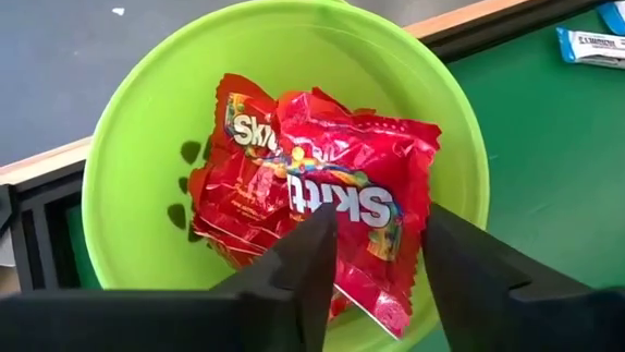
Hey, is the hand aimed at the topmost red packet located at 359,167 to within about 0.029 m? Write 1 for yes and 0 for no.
1
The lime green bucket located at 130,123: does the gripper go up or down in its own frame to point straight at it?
up
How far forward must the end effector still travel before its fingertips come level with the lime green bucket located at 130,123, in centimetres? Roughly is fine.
around 4 cm
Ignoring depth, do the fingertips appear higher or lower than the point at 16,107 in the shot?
lower
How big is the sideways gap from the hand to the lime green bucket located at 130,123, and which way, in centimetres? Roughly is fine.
10 cm to the left
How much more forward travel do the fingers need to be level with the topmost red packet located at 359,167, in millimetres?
around 6 mm
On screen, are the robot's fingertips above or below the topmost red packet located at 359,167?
below
